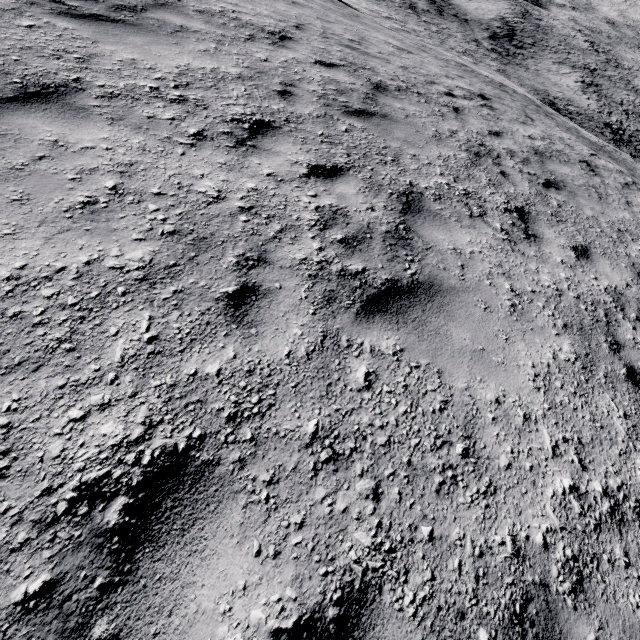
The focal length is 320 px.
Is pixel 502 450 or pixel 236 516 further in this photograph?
pixel 502 450

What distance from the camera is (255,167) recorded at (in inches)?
137

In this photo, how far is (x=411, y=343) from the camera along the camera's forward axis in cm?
271

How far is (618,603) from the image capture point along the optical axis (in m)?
1.97

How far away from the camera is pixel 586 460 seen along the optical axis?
101 inches

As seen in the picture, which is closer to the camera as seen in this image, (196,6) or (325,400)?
(325,400)

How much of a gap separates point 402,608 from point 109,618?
1.35 meters

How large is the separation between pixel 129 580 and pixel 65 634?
24cm

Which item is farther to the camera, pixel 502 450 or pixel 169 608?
pixel 502 450

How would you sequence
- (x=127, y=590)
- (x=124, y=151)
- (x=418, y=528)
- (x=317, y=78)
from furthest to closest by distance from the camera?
(x=317, y=78) → (x=124, y=151) → (x=418, y=528) → (x=127, y=590)

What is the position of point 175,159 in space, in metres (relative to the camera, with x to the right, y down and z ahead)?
(-1.43, -1.59, 3.18)

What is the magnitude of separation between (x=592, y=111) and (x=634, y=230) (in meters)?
67.7

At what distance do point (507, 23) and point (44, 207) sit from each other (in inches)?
3827

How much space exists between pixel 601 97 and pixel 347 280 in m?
86.6

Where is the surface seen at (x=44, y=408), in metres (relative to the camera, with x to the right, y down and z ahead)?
(-1.43, 0.46, 1.66)

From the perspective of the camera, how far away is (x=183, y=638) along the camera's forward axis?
1.34 metres

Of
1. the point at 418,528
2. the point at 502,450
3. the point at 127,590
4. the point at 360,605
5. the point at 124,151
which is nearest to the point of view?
the point at 127,590

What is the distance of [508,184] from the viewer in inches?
223

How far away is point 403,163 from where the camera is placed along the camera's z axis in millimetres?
4781

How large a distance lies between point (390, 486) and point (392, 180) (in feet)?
12.5

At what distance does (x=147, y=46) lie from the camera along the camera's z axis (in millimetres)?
4508

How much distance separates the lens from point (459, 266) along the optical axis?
142 inches

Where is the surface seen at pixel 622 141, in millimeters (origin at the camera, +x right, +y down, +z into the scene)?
(45966, -27124, 48625)
